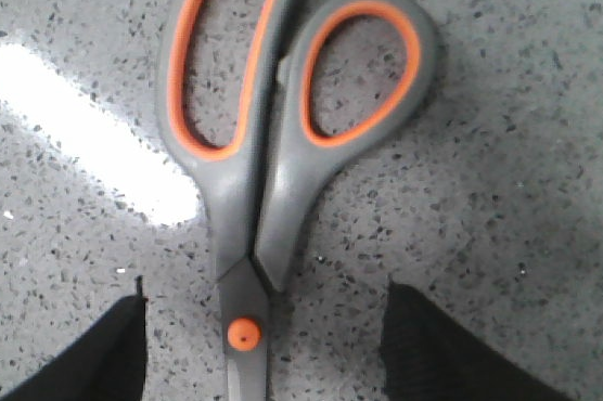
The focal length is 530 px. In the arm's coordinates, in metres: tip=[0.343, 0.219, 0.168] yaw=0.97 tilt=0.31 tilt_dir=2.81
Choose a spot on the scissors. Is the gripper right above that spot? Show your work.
Scissors: at (259, 183)
Where the gripper would land: (281, 281)
Error right in the picture ≈ -0.005 m
Error up in the picture ≈ 0.030 m
Picture right, in the arm's axes = (cos(yaw), sin(yaw)) = (cos(0.97), sin(0.97)) = (0.565, 0.825)
Picture up, in the arm's axes = (-sin(yaw), cos(yaw)) = (-0.825, 0.565)
Move = error right × picture right + error up × picture up = -0.005 × (0.565, 0.825) + 0.030 × (-0.825, 0.565) = (-0.028, 0.013) m
New position = tip + move = (0.343, 0.219) + (-0.028, 0.013) = (0.315, 0.232) m
Distance to move = √((-0.028)² + 0.013²) = 0.031 m
Lined up (within 0.02 m)? 0.031 ≥ 0.02, so no
